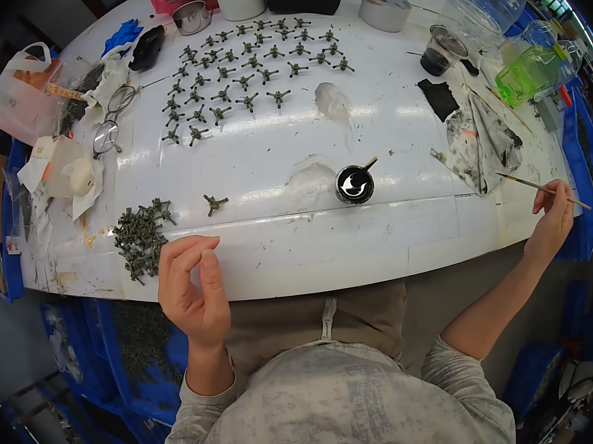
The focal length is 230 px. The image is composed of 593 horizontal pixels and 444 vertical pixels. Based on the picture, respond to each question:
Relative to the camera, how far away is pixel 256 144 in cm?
24.7

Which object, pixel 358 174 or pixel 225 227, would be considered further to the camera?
pixel 225 227

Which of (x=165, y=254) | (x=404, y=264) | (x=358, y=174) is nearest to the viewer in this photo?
(x=165, y=254)

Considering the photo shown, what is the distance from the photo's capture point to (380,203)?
244 millimetres

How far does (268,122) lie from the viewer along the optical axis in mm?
248

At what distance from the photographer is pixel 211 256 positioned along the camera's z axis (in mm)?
172

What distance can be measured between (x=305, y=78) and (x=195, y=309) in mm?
290

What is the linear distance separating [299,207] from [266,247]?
0.180ft

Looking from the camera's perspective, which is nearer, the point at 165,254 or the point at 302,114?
the point at 165,254

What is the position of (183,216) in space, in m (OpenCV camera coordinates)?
(-0.132, -0.007, 0.244)

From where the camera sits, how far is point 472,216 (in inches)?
9.54

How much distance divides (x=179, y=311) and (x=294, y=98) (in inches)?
10.17

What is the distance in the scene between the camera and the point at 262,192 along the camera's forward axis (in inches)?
9.57

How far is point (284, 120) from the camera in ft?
0.81

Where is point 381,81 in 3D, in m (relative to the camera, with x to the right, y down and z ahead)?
(0.116, -0.194, 0.254)

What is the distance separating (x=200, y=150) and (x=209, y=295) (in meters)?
0.17

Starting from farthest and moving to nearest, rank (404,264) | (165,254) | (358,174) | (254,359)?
(254,359), (404,264), (358,174), (165,254)

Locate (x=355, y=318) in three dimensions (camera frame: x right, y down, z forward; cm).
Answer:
(10.9, 17.7, 38.0)

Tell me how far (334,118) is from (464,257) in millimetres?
247

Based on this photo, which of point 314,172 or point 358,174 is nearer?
point 358,174

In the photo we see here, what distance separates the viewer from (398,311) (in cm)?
41.9

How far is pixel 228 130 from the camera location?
249 millimetres

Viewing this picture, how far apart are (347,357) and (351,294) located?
15.4 cm
